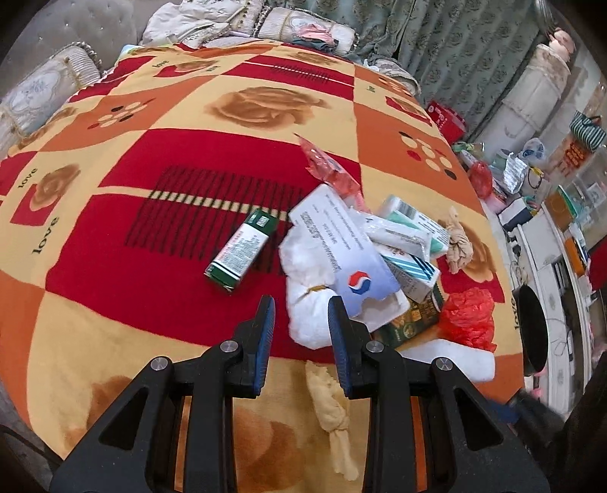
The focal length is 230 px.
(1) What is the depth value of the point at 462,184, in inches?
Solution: It's about 15.5 in away.
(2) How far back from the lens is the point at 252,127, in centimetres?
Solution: Depth: 29.8 cm.
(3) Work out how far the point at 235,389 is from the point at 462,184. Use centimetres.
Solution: My estimate is 52.1 cm.
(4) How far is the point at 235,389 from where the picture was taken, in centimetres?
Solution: The point at 235,389 sits about 6.6 cm away.
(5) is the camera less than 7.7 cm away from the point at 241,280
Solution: No.
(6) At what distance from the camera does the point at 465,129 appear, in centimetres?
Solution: 158.6 cm.
